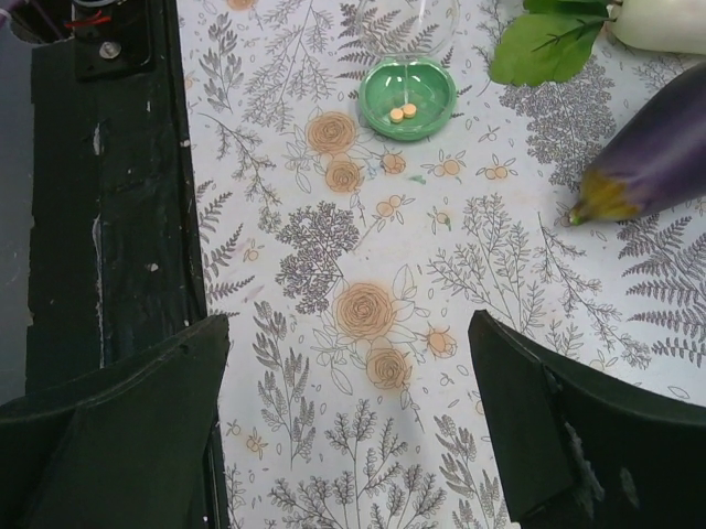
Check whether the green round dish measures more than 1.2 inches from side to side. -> Yes.
